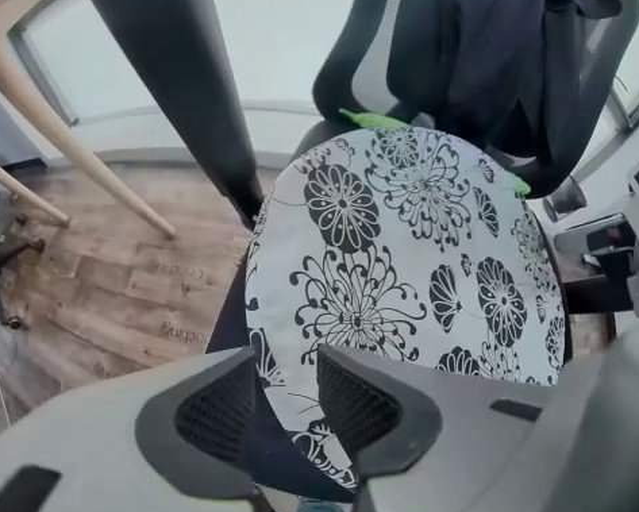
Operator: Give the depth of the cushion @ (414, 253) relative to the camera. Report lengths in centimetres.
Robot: 20 cm
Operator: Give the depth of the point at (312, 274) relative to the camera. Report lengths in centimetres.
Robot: 15 cm
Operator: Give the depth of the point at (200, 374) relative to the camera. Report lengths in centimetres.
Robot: 7 cm
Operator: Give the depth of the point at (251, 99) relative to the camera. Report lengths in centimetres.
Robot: 77 cm
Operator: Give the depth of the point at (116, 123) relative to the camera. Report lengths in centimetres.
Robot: 63 cm
